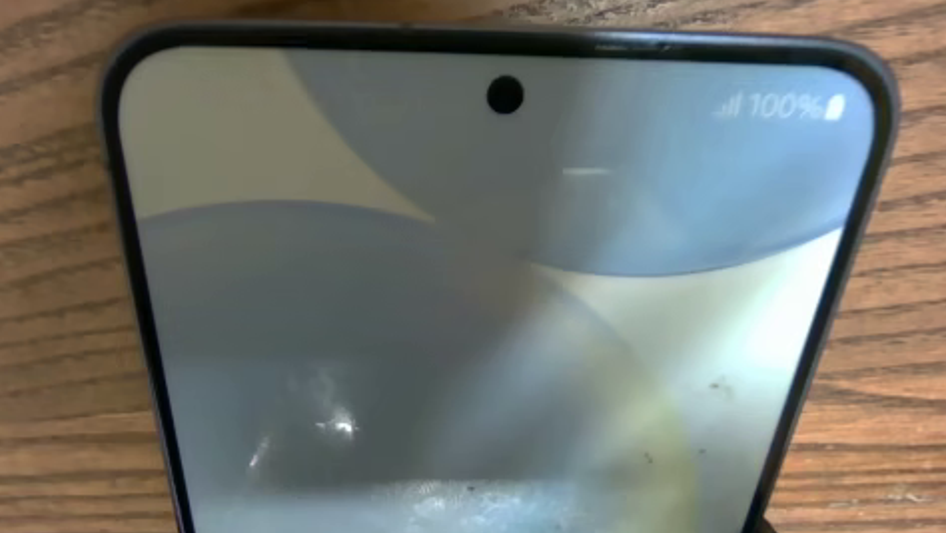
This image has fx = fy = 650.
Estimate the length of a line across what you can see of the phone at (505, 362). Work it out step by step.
Real size: about 7.5 cm
Edges: (146, 362), (813, 362)
Size in the image = 813 - 146 = 667 px
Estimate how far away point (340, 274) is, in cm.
6.7
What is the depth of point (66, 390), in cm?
13.6
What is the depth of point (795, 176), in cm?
6.3
